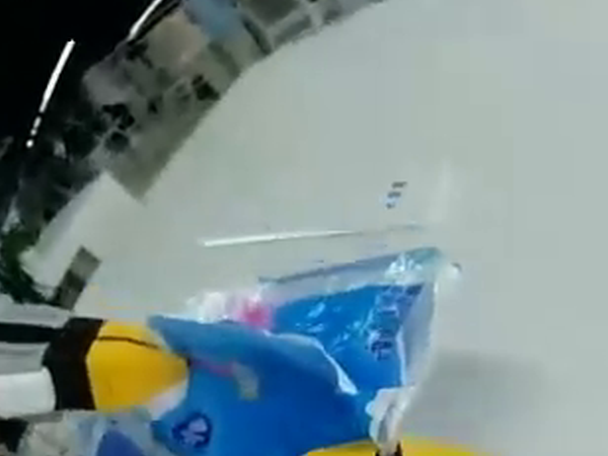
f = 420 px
Would you say the spot at (210,129) or the bag at (295,360) is farther from the camera? Answer: the spot at (210,129)
Figure out whether the strip at (318,233) or the spot at (423,77) is nearer the camera. Answer: the strip at (318,233)
Are the camera and the spot at (289,299) separated by more than 9.7 in? Yes or no? Answer: no
